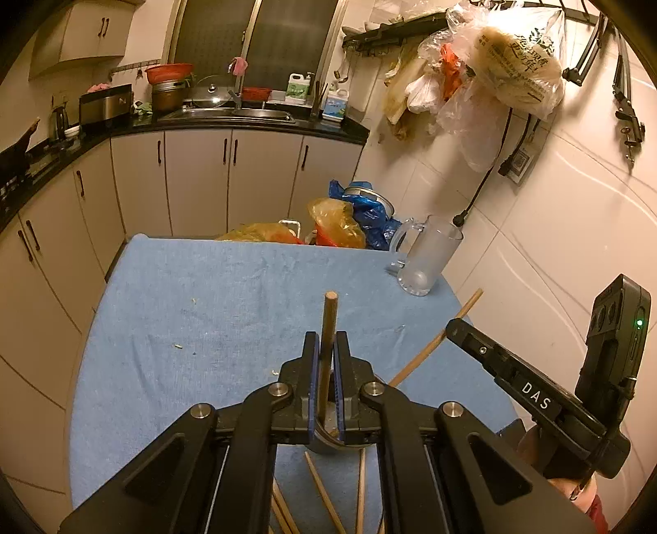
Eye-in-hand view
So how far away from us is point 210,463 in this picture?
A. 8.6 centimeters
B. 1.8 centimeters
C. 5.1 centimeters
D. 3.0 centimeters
C
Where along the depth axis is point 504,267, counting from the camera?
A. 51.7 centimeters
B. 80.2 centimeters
A
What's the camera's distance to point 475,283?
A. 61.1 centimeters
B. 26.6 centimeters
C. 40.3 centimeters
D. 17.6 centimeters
A
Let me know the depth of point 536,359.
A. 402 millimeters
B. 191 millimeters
A
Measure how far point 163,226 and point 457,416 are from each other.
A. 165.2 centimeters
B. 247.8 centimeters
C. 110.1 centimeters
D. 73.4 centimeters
A
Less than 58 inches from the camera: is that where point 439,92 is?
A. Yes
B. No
A
